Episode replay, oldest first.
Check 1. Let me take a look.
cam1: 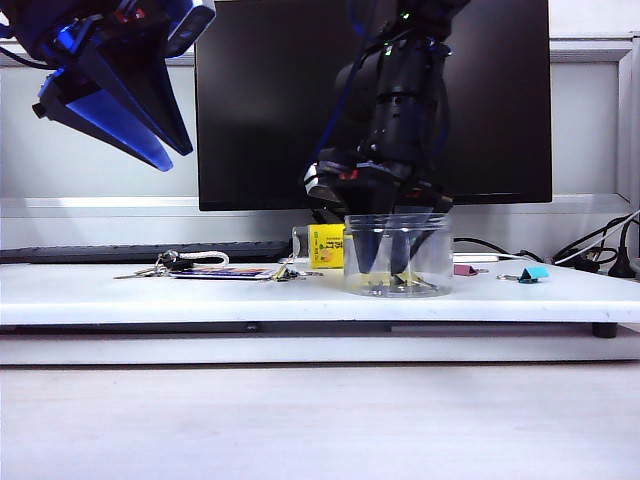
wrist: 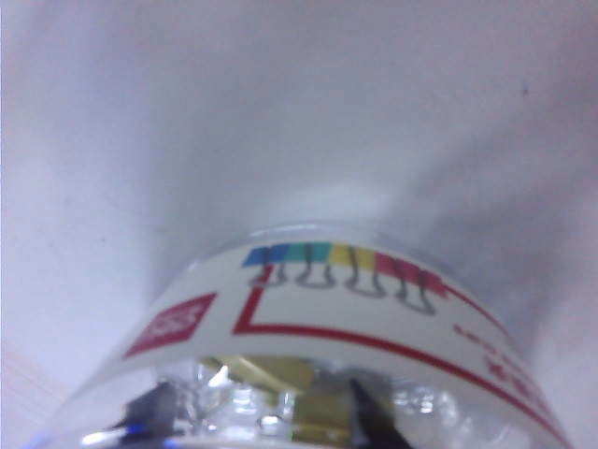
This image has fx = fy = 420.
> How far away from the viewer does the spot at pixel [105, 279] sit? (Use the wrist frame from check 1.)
10.4 cm
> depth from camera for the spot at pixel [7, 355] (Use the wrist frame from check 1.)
11.9 cm
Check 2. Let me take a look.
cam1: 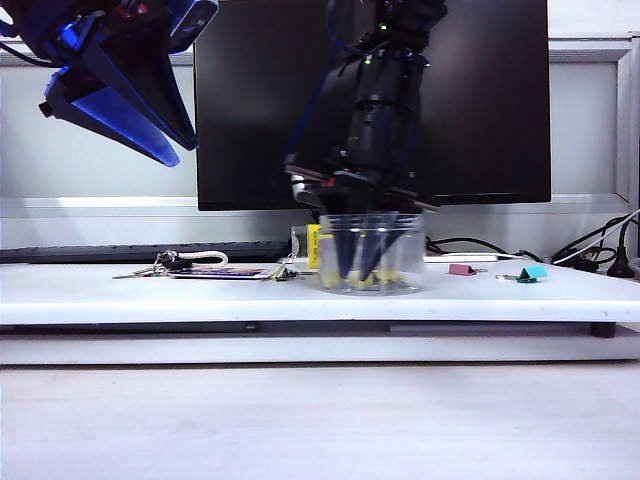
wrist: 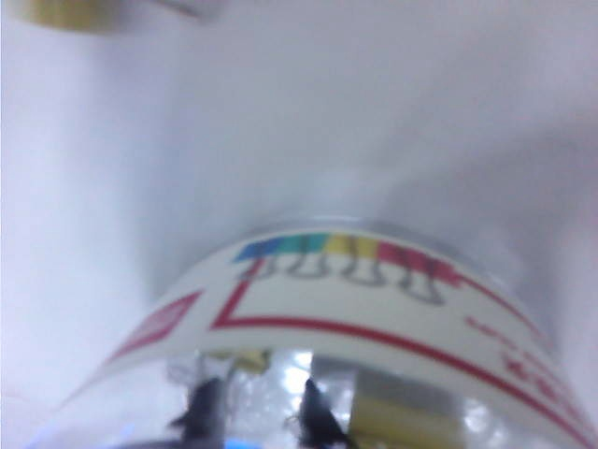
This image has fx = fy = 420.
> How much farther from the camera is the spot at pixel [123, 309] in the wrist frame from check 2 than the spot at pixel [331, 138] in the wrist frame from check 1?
2.6 cm
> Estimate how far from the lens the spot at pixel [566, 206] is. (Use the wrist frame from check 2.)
7.9 cm
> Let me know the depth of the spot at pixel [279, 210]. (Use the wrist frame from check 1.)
9.1 cm
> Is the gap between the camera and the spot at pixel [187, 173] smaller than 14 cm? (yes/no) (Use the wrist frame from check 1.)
yes
